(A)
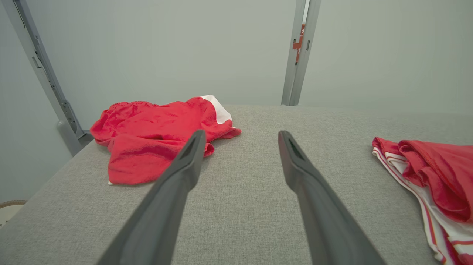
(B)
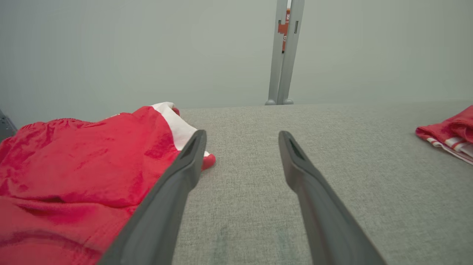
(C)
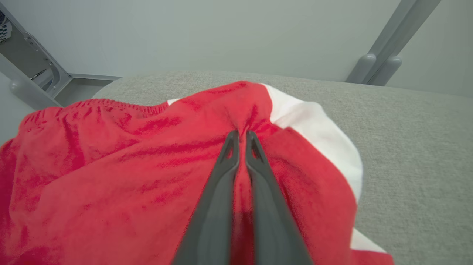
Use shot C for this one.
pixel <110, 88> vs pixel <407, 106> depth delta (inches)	1.6
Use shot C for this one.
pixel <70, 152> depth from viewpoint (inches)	5.3
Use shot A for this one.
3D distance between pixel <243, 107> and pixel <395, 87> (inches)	28.0
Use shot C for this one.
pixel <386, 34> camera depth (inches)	15.0
